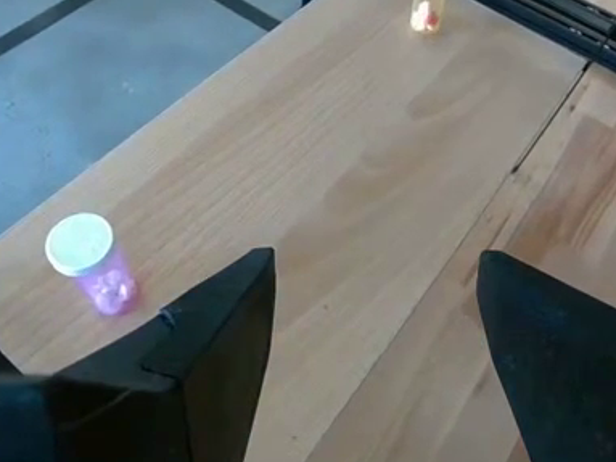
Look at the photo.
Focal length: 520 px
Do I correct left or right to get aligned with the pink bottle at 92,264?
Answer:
left
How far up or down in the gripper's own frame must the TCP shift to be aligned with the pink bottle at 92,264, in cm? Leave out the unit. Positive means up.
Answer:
-4.7
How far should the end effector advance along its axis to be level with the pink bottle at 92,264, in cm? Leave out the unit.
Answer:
8.9
